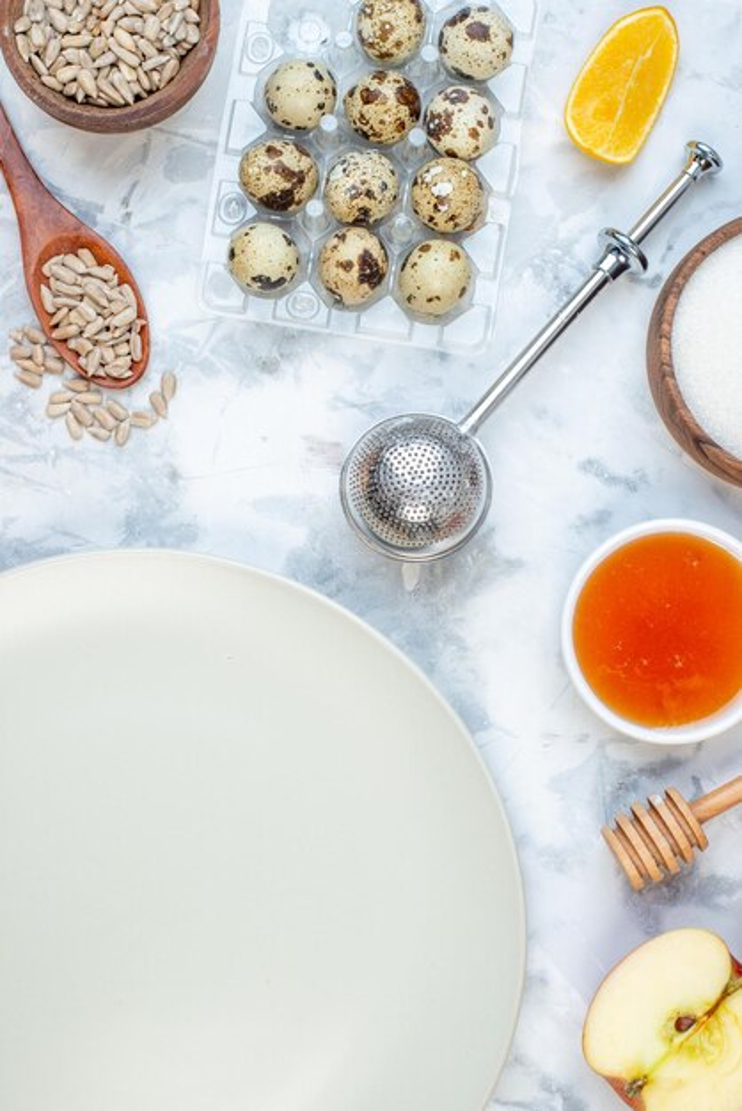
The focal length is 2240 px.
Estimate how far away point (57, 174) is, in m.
0.88
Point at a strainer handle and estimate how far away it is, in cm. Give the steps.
Pixel: (597, 281)
Endpoints: (462, 430), (710, 149)
Apparent size = √((710 - 462)² + (430 - 149)²) = 375 px
Real size ≈ 14.3 cm
Distance from the camera = focal length × real size / apparent size = 2240 × 14.3 / 375 = 85.4 cm
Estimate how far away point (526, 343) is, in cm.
87.4
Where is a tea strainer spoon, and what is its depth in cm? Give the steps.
Pixel: (444, 455)
Endpoints: (370, 543), (710, 149)
Apparent size = √((710 - 370)² + (543 - 149)²) = 520 px
Real size ≈ 19.9 cm
Distance from the camera = focal length × real size / apparent size = 2240 × 19.9 / 520 = 85.7 cm
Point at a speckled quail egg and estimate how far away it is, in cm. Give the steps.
Pixel: (354, 265)
Endpoints: (345, 306), (361, 228)
Apparent size = √((361 - 345)² + (306 - 228)²) = 80 px
Real size ≈ 3.0 cm
Distance from the camera = focal length × real size / apparent size = 2240 × 3.0 / 80 = 84.0 cm
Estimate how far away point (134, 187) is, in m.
0.88
